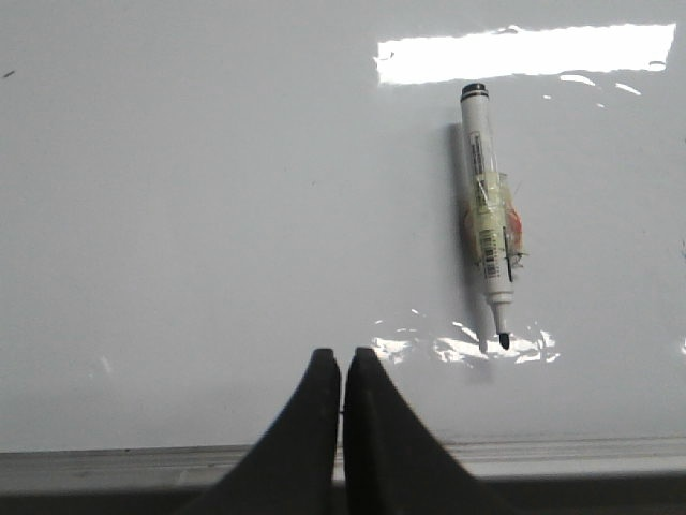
Is the marker less than 0.1 m from the gripper's fingertips? (yes/no)
Answer: No
My fingers vs the whiteboard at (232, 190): how far apart, left to right (meters)? Leave out the unit. Count right as positive.
Answer: -0.058
Along the approach vector, what's the offset from the TCP to the whiteboard (meters)? Leave out the unit.
Answer: 0.183
